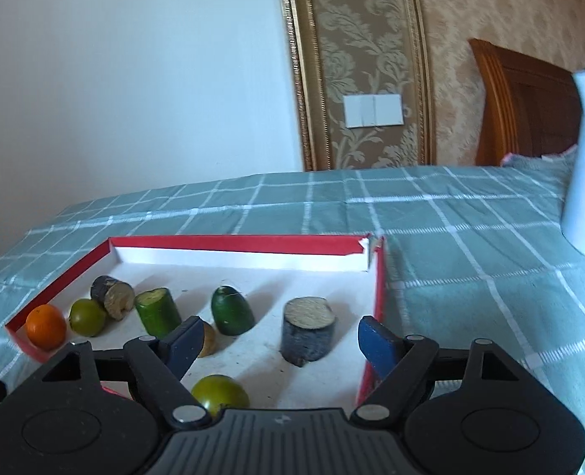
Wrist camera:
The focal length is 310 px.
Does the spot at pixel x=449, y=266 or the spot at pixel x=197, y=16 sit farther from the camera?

The spot at pixel x=197, y=16

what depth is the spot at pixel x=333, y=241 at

0.279 m

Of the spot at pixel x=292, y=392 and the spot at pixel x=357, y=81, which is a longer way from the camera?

The spot at pixel x=357, y=81

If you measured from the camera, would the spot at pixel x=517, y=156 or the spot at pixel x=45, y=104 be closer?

The spot at pixel x=45, y=104

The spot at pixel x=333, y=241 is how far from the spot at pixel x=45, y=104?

0.967 m

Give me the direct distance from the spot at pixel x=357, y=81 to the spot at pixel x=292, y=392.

0.780 m

